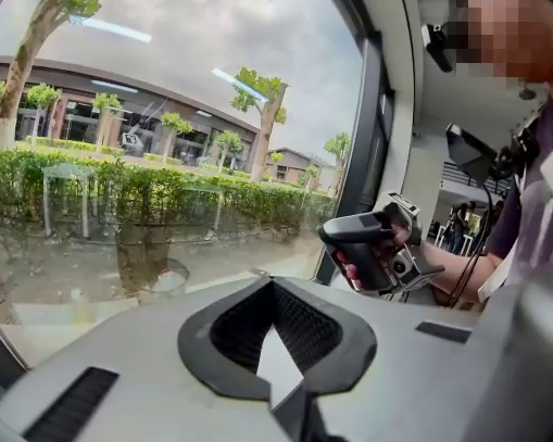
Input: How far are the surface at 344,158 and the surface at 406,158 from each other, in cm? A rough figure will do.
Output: 100
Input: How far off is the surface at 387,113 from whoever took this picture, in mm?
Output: 1367
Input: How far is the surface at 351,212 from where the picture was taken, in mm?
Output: 1036
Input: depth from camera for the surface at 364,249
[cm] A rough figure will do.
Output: 19
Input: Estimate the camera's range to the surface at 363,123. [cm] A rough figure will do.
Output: 90
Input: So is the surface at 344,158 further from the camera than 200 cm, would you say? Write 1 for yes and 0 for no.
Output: 0
